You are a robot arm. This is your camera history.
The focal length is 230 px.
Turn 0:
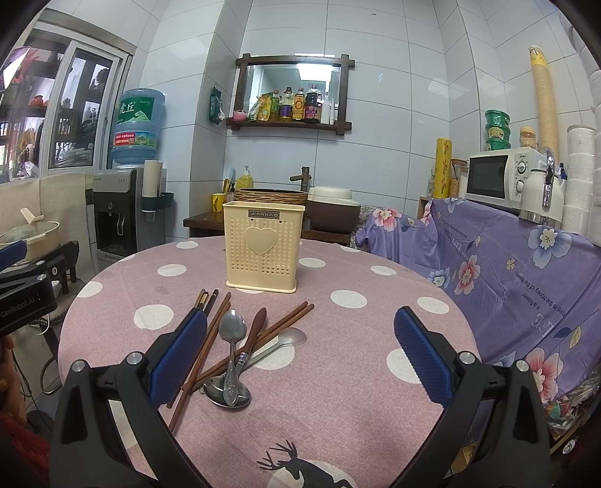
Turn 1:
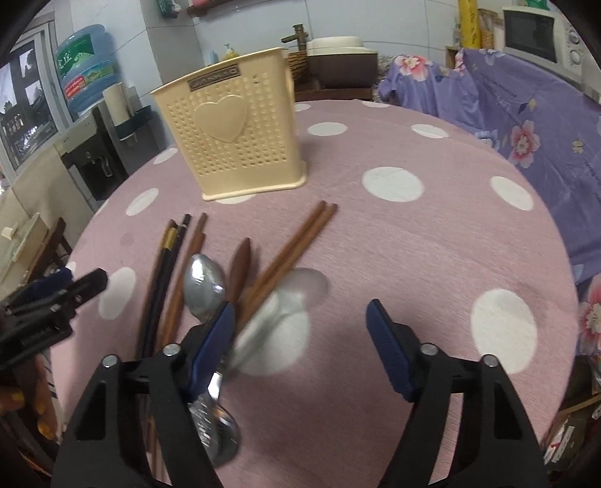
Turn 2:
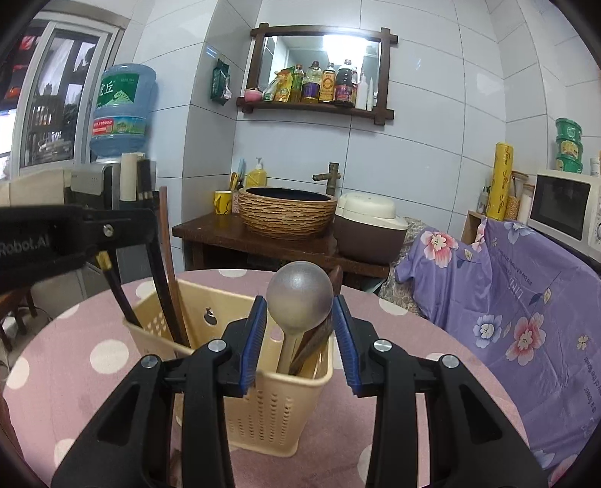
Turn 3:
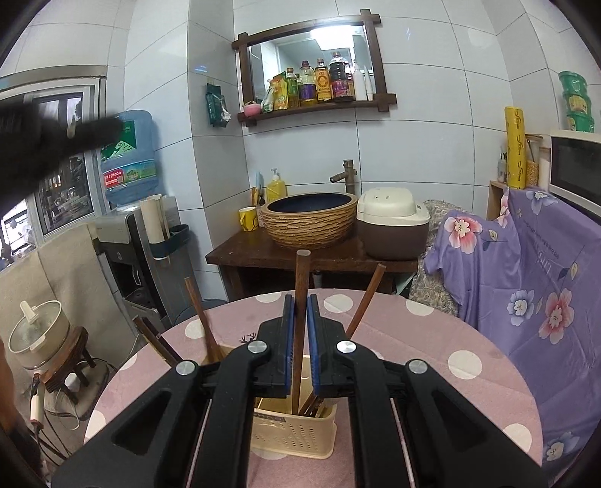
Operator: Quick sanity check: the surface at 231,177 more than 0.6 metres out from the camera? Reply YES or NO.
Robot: YES
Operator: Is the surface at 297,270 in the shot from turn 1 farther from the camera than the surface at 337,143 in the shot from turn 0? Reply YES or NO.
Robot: NO
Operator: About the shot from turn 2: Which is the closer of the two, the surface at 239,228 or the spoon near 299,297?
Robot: the spoon near 299,297
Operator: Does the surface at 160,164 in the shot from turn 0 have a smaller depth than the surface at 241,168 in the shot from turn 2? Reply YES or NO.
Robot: YES
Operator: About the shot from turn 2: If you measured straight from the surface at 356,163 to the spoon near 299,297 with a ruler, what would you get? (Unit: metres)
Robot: 1.035 metres
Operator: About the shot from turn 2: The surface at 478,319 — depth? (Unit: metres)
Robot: 0.621 metres
